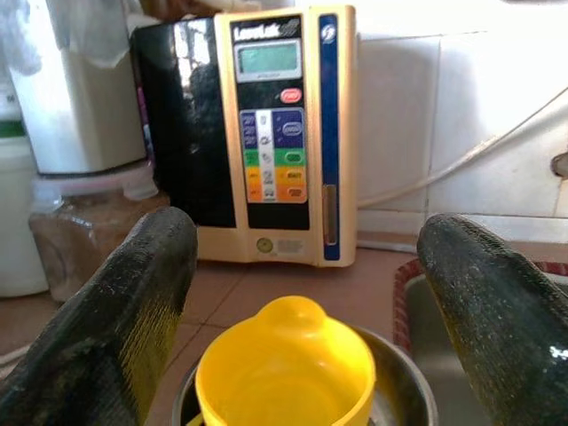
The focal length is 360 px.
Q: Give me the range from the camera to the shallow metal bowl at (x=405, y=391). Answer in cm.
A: 23.6 cm.
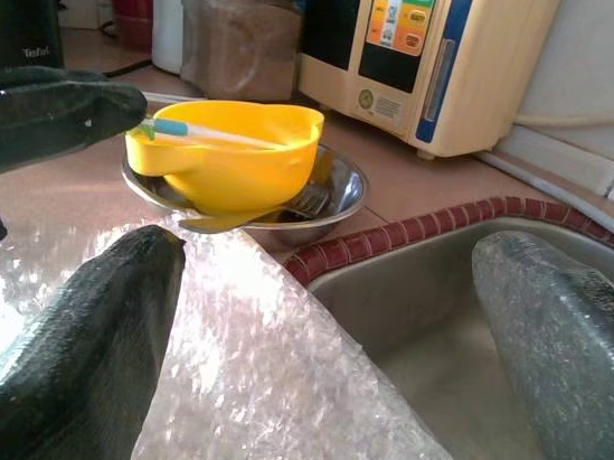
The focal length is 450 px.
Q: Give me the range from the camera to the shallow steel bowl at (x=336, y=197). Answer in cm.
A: 29.8 cm.
